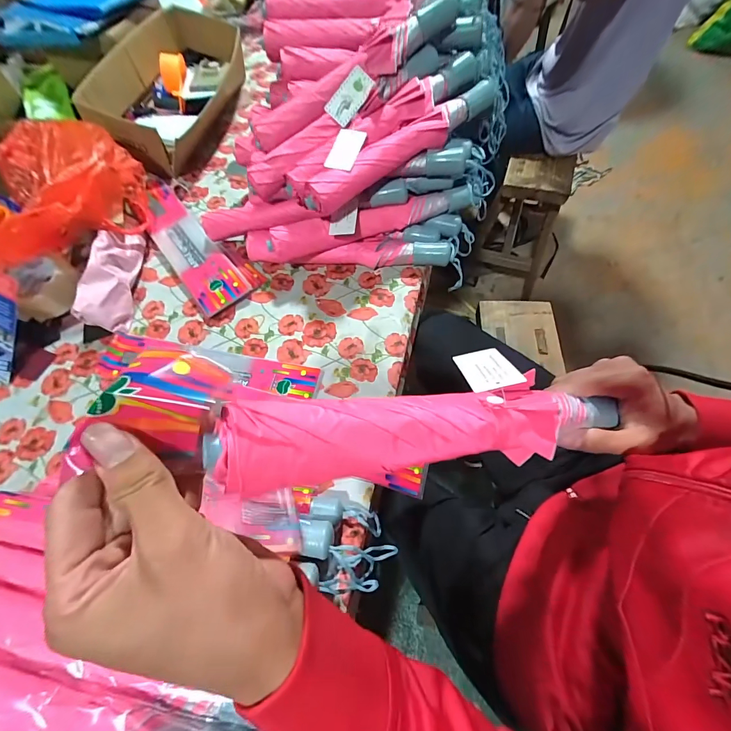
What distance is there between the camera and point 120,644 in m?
0.14

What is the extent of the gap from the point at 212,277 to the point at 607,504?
0.65 metres

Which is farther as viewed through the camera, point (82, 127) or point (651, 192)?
point (651, 192)

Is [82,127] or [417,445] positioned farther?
[82,127]

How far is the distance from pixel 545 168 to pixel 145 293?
1.04m

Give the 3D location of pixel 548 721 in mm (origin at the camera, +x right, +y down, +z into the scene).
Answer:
(158, 307, 310)

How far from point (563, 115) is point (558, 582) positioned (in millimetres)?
1037

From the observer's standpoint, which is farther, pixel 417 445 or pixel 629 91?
pixel 629 91

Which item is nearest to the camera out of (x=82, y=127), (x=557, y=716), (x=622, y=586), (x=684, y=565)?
(x=684, y=565)

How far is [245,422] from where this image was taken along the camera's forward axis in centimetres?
17.7

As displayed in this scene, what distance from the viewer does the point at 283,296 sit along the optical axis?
23.66 inches

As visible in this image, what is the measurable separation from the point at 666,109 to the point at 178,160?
242.3 cm

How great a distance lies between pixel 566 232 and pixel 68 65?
64.37 inches

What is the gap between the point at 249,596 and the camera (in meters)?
0.15

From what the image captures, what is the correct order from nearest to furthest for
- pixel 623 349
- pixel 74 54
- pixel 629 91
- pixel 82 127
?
pixel 82 127 → pixel 74 54 → pixel 629 91 → pixel 623 349

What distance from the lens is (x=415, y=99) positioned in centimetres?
52.1

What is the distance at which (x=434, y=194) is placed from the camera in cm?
58.8

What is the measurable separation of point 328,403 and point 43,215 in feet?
1.92

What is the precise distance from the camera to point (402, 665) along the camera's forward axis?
20.8cm

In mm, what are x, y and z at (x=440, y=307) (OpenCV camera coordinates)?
(294, -226, 1405)

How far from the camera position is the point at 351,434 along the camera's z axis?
0.20 meters

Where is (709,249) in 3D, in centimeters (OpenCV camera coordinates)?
(135.5, -45.7, 141.6)

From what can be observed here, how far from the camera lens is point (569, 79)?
2.828 ft
